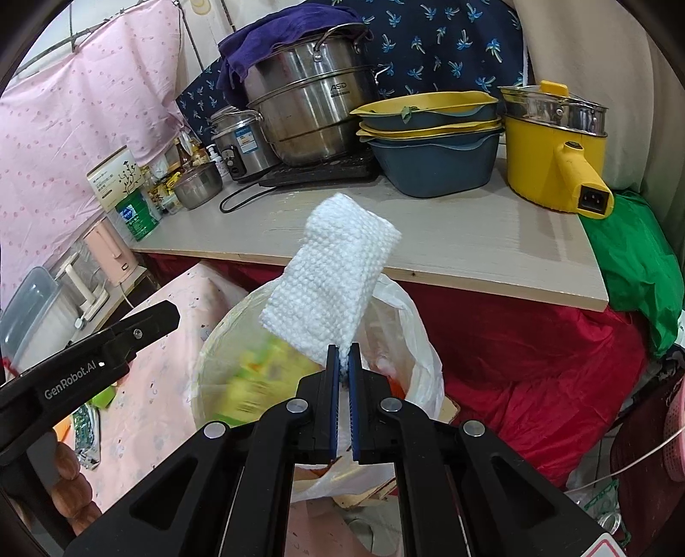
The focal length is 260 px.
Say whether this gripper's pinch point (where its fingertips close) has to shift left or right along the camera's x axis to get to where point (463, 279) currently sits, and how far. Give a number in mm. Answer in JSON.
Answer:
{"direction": "right", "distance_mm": 114}

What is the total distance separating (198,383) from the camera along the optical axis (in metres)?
0.25

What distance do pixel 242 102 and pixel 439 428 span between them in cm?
67.3

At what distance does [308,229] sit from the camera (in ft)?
0.43

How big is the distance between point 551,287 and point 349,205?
8.04 inches

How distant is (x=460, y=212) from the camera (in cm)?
31.9

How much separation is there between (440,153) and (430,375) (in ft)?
0.89

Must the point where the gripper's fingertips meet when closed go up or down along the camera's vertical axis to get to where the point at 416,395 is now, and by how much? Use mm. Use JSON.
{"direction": "down", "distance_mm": 39}

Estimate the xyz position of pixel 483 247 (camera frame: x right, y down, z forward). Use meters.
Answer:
(0.152, -0.045, 0.260)

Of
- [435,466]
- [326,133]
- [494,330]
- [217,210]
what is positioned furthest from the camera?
[217,210]

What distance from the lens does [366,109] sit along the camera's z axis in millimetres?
395

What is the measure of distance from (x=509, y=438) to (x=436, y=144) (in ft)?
2.17

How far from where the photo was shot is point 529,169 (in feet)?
0.87

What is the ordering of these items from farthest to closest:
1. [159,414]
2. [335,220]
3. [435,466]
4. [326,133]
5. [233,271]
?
[233,271] → [326,133] → [159,414] → [335,220] → [435,466]

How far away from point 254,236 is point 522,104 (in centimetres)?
46.6

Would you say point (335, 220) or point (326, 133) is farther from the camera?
point (326, 133)

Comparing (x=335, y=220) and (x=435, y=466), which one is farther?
(x=335, y=220)

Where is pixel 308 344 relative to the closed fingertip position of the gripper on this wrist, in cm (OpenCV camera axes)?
(-1.9, -0.8, 0.1)

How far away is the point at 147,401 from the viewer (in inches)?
10.34

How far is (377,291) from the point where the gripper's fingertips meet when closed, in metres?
0.13

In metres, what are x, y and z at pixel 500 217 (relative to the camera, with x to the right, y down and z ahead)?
(0.201, -0.090, 0.290)

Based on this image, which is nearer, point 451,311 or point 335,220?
point 335,220

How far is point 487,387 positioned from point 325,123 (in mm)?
667

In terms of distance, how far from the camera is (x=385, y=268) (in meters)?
0.28

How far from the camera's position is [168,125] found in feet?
2.99

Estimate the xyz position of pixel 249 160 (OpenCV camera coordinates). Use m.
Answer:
(-0.276, -0.374, 0.677)

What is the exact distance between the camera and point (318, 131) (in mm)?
445
